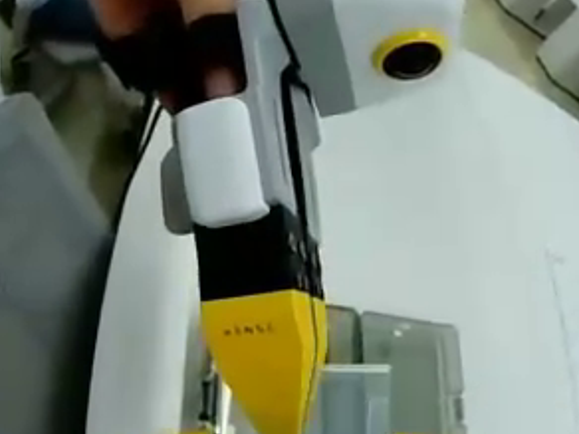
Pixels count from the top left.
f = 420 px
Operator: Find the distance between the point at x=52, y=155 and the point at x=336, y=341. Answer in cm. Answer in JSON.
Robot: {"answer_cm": 25.5}
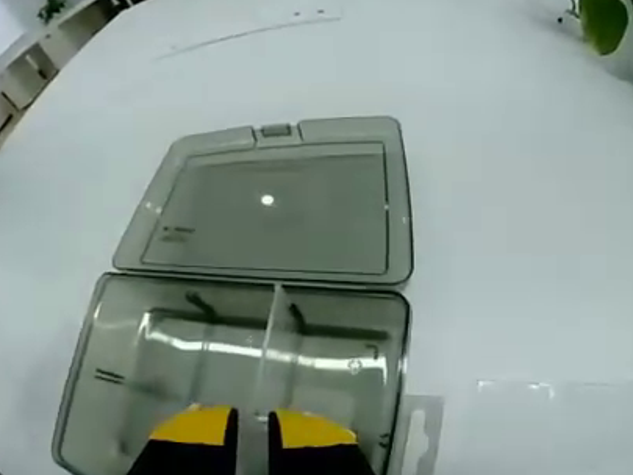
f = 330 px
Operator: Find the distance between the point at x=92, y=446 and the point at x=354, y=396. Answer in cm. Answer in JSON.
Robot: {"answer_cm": 14.6}
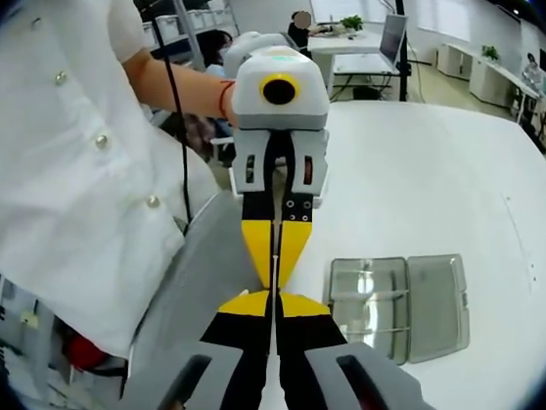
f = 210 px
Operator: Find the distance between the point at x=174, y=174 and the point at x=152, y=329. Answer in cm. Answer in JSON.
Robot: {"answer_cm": 18.5}
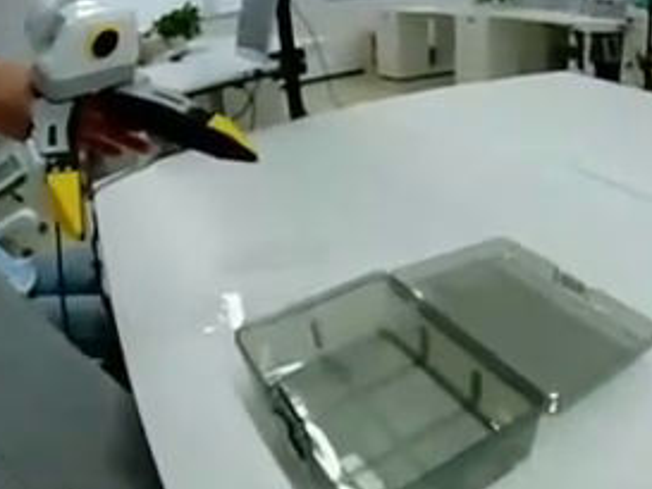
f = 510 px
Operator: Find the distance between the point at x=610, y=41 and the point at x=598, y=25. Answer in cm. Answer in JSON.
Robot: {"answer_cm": 55.1}
